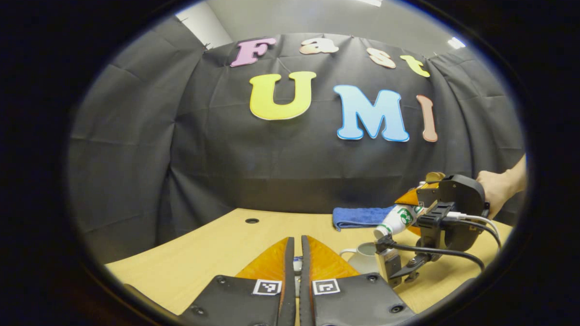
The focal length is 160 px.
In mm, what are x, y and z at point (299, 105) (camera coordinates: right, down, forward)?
(43, -310, 681)

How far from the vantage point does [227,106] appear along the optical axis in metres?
0.70

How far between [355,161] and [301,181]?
0.873ft

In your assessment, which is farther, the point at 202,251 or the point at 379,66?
the point at 379,66

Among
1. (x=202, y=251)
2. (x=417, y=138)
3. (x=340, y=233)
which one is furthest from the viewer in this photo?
(x=417, y=138)

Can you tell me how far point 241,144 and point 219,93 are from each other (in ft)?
1.25

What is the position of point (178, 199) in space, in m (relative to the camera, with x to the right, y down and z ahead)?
(-0.625, 0.222, 0.671)

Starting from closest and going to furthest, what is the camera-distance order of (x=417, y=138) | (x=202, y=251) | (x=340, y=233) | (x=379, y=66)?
(x=202, y=251) → (x=340, y=233) → (x=417, y=138) → (x=379, y=66)

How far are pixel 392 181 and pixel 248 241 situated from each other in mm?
684

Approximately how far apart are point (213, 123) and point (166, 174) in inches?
16.17

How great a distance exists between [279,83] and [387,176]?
0.76m

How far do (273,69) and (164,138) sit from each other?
73.0cm

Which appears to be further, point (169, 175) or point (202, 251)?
point (169, 175)

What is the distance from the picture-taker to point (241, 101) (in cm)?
70.5

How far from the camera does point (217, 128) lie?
2.274 feet

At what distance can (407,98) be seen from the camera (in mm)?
619

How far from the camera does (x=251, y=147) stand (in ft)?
2.26

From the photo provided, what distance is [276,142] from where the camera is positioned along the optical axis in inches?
26.95

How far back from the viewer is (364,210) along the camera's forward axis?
24.56 inches

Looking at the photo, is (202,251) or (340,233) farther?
(340,233)

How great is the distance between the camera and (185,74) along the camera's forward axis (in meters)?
0.68

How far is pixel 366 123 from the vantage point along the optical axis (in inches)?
25.25

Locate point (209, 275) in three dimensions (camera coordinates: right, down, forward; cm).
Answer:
(-17.5, 26.6, 20.7)
